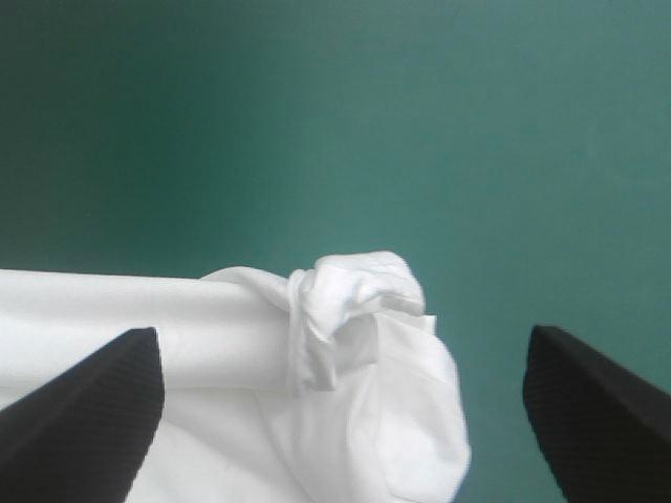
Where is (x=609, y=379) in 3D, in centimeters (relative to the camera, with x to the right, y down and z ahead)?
(4.8, 2.7, 9.2)

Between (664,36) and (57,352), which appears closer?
(57,352)

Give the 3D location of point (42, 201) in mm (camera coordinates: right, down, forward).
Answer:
(-181, -16, 324)

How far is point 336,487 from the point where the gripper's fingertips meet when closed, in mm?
138

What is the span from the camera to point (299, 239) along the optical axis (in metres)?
0.316

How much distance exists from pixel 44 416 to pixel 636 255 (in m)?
0.325

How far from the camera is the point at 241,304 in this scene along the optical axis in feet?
0.910

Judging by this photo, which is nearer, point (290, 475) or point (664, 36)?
point (290, 475)

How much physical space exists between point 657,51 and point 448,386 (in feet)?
0.940

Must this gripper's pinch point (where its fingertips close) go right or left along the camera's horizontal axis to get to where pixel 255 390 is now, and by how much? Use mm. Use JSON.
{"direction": "left", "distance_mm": 42}

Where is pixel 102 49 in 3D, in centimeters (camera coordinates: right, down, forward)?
(-16.0, -12.2, 36.1)

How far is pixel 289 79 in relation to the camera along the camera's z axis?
35.9cm

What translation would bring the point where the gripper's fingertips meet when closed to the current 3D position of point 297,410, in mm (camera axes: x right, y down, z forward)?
(-19, 56, 128)

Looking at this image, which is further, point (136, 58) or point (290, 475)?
point (136, 58)

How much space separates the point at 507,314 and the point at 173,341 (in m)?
0.186

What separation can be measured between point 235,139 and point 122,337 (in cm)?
24.3

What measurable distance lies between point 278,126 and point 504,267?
0.558 feet

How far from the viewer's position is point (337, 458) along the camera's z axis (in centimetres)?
23.2

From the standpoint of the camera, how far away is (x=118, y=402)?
0.101m

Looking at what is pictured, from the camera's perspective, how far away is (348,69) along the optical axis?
1.190ft

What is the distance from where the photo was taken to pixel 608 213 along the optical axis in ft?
1.064

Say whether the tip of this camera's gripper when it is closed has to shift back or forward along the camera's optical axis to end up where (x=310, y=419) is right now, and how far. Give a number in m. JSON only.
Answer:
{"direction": "forward", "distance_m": 0.123}

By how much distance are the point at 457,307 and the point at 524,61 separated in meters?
0.187

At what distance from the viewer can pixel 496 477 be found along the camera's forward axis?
26.8 centimetres

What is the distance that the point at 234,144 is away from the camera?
33.9 cm
